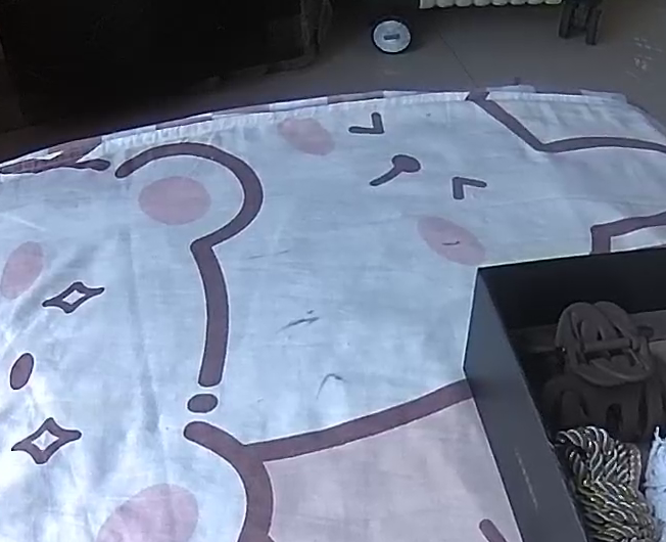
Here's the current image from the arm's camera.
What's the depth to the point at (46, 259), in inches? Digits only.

18.3

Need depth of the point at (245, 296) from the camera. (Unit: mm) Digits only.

427

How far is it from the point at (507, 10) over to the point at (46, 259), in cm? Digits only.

83.8

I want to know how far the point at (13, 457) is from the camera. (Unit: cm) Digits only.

35.5

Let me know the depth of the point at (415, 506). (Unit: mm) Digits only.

326

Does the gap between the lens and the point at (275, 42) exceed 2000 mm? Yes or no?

no

